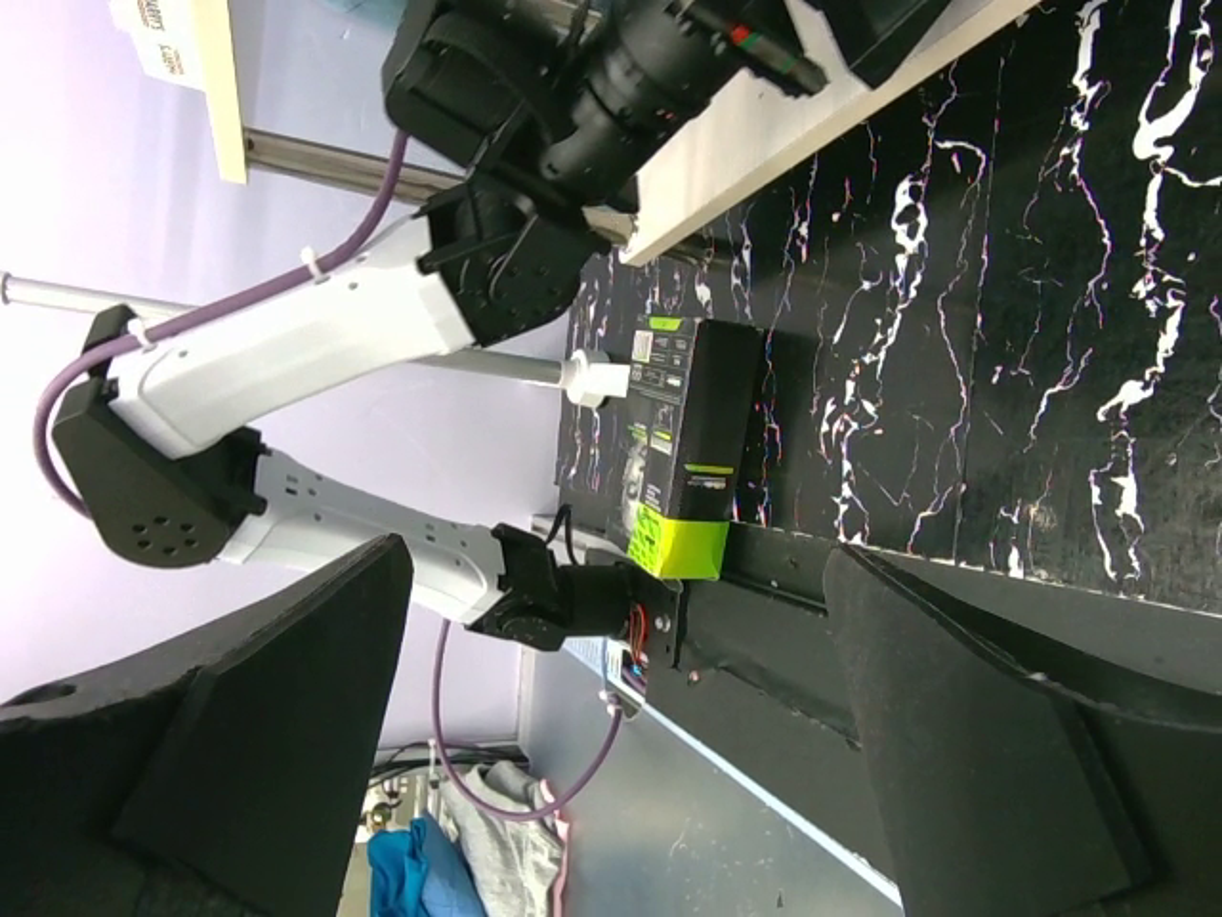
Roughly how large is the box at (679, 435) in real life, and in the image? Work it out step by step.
Physical size ≈ 17.9 cm
Opposite edges: (654, 574), (701, 319)
Apparent size = √((701 − 654)² + (574 − 319)²) = 259 px
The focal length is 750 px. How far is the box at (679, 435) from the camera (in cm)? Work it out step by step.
Depth = focal length × physical size ÷ apparent size = 750 × 17.9 ÷ 259 = 51.8 cm
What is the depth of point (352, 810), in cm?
11.8
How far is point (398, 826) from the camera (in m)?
0.898
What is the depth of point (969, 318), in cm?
36.0
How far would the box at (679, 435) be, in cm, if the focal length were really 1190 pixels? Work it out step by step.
Depth = focal length × physical size ÷ apparent size = 1190 × 17.9 ÷ 259 = 82.2 cm
